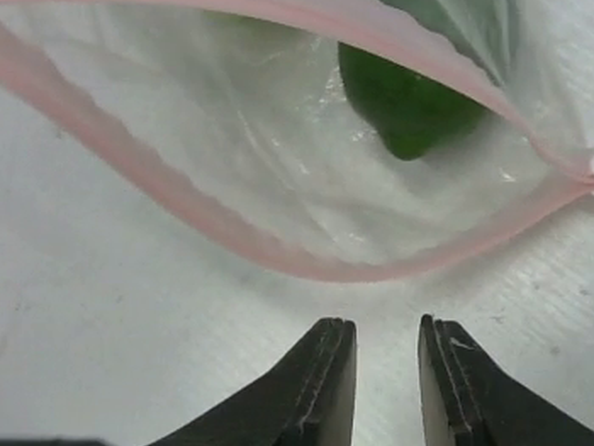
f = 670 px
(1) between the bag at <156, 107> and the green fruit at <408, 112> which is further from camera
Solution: The bag is deeper.
